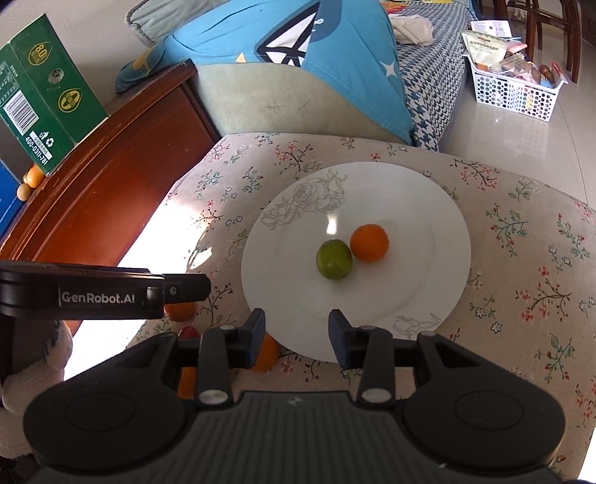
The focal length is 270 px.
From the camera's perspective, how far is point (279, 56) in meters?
0.27

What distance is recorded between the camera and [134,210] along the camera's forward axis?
14.79 inches

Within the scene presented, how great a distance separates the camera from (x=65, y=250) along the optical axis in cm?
29.3

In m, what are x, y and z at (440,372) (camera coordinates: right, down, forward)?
(0.039, 0.032, 0.061)

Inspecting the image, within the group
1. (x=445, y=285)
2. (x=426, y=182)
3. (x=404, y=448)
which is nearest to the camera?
(x=404, y=448)

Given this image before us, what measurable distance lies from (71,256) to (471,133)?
114.1 cm

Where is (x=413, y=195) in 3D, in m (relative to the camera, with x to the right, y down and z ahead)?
(0.115, -0.053, 0.245)

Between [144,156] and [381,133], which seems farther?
[144,156]

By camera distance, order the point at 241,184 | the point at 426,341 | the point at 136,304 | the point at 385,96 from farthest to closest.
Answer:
the point at 241,184, the point at 385,96, the point at 136,304, the point at 426,341

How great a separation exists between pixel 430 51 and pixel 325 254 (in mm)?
570

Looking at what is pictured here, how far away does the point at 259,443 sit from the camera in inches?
1.67

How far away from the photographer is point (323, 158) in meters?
0.33

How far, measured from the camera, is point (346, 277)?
0.759 ft

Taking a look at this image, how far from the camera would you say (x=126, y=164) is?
0.34m

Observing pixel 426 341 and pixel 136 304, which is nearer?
pixel 426 341

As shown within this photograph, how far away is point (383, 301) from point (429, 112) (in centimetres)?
31.3

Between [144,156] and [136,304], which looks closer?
[136,304]

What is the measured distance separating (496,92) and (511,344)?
1.08 meters

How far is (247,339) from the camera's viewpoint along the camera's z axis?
0.10 metres

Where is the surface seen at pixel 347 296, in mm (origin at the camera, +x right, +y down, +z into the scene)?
(44, 38, 222)

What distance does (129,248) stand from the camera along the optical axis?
38.3 cm

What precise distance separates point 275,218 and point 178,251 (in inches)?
5.50

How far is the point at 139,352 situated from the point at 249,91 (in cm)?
38.2
